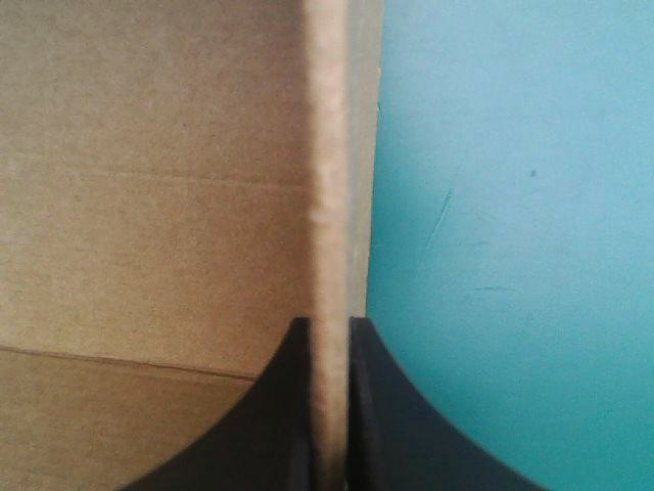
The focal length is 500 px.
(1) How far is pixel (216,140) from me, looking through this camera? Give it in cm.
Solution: I'd say 21.7 centimetres.
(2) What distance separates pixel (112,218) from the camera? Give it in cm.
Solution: Approximately 22.9 centimetres.
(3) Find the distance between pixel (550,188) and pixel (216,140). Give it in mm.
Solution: That's roughly 147 millimetres.
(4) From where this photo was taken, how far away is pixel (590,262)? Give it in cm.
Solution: Approximately 22.5 centimetres.
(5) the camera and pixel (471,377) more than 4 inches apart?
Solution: Yes.
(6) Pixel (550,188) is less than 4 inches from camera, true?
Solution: No.
